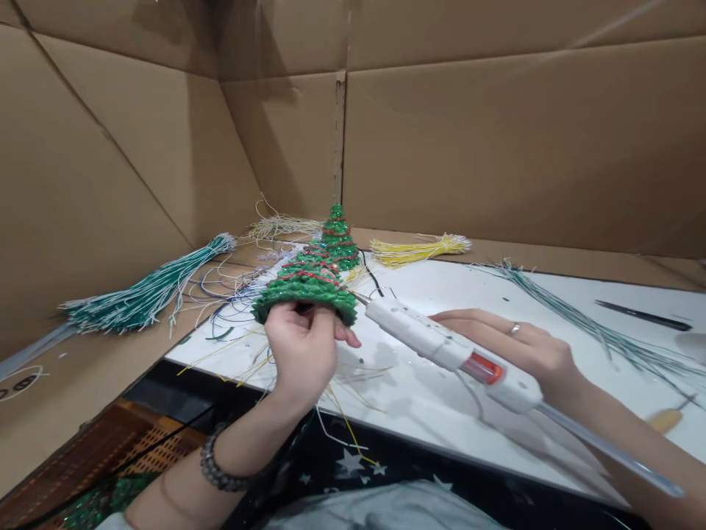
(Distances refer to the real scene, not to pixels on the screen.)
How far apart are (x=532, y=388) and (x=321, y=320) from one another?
140 millimetres

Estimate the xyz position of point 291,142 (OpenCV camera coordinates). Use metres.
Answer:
(-0.156, -0.412, 0.577)

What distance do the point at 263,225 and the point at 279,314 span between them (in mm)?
544

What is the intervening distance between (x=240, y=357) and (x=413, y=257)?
0.412 meters

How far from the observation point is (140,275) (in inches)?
15.06

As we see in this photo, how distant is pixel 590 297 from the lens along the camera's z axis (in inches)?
18.15

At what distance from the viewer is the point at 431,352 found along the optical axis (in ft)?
0.504

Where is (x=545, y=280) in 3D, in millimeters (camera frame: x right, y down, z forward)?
(366, 41, 500)

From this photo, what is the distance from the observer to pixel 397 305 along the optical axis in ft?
0.590

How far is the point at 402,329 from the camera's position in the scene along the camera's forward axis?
164mm

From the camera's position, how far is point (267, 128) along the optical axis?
56.2 cm

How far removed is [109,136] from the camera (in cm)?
32.2

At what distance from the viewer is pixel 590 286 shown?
1.625ft

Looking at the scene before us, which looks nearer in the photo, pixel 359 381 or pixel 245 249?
pixel 359 381

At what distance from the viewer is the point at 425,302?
41.6cm

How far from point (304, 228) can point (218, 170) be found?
0.275 metres

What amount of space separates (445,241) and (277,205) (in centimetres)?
51.2

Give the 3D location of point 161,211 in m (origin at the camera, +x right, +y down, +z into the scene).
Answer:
(-0.364, -0.135, 0.403)

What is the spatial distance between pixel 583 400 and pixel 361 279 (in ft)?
1.061
